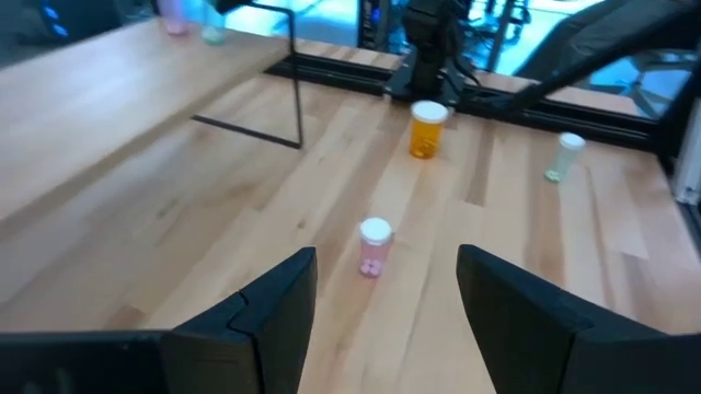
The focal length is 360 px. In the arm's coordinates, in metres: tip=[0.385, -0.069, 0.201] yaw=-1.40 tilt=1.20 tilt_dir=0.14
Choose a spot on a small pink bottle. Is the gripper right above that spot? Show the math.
Small pink bottle: pixel (375, 246)
Spot straight below the gripper: below the image
Gap right in the image ≈ 0.018 m
Gap up in the image ≈ 0.142 m
Image right, in the arm's axes = (cos(yaw), sin(yaw)) = (cos(-1.40), sin(-1.40)) = (0.170, -0.985)
Image up, in the arm's axes = (-sin(yaw), cos(yaw)) = (0.985, 0.170)
Move = gap right * image right + gap up * image up = 0.018 * (0.170, -0.985) + 0.142 * (0.985, 0.170) = (0.143, 0.006) m
Goal = tip + move = (0.385, -0.069) + (0.143, 0.006) = (0.528, -0.063) m
Distance to move = sqrt(0.143^2 + 0.006^2) = 0.143 m
Lined up (within 0.02 m)? 0.143 >= 0.02, so no
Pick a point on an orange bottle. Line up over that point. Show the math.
Orange bottle: pixel (427, 126)
Spot straight below the gripper: below the image
Gap right in the image ≈ 0.094 m
Gap up in the image ≈ 0.340 m
Image right, in the arm's axes = (cos(yaw), sin(yaw)) = (cos(-1.40), sin(-1.40)) = (0.170, -0.985)
Image up, in the arm's axes = (-sin(yaw), cos(yaw)) = (0.985, 0.170)
Move = gap right * image right + gap up * image up = 0.094 * (0.170, -0.985) + 0.340 * (0.985, 0.170) = (0.351, -0.035) m
Goal = tip + move = (0.385, -0.069) + (0.351, -0.035) = (0.736, -0.104) m
Distance to move = sqrt(0.351^2 + (-0.035)^2) = 0.353 m
Lined up to begin with (within 0.02 m)? 0.353 >= 0.02, so no
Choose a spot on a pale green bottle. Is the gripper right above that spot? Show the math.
Pale green bottle: pixel (566, 155)
Spot straight below the gripper: below the image
Gap right in the image ≈ 0.267 m
Gap up in the image ≈ 0.301 m
Image right, in the arm's axes = (cos(yaw), sin(yaw)) = (cos(-1.40), sin(-1.40)) = (0.170, -0.985)
Image up, in the arm's axes = (-sin(yaw), cos(yaw)) = (0.985, 0.170)
Move = gap right * image right + gap up * image up = 0.267 * (0.170, -0.985) + 0.301 * (0.985, 0.170) = (0.342, -0.212) m
Goal = tip + move = (0.385, -0.069) + (0.342, -0.212) = (0.727, -0.281) m
Distance to move = sqrt(0.342^2 + (-0.212)^2) = 0.402 m
Lined up (within 0.02 m)? 0.402 >= 0.02, so no
